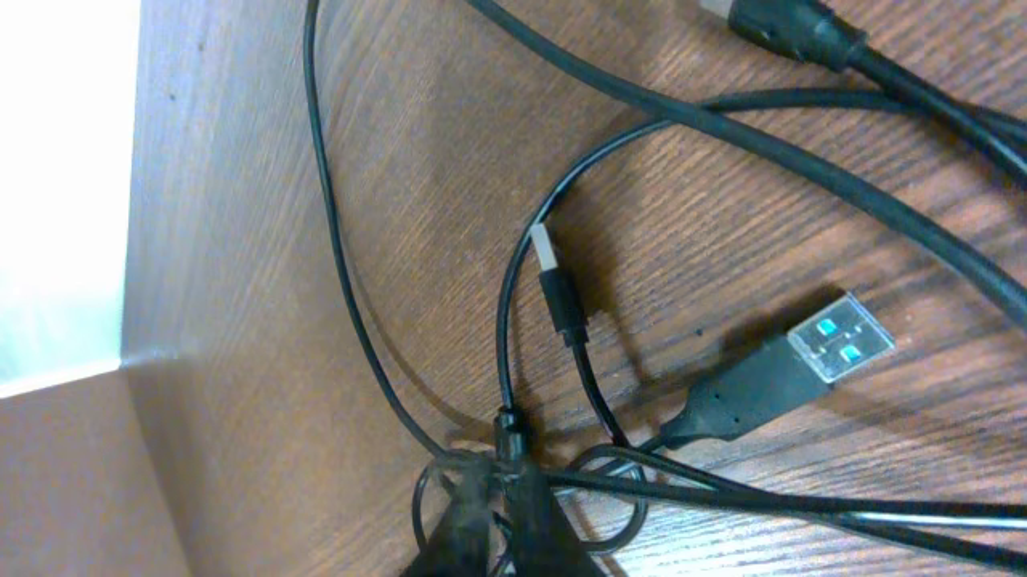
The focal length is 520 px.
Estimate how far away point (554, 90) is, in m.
0.14
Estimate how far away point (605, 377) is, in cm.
14.3
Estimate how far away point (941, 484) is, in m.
0.09
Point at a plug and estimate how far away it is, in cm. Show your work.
Pixel: (782, 377)
Edge pixels: (665, 442), (876, 321)
Size in pixels = sqrt((876 - 665)^2 + (442 - 321)^2) = 243 px
True size: about 5.1 cm
Depth = focal length * true size / size in pixels = 520 * 5.1 / 243 = 10.9 cm
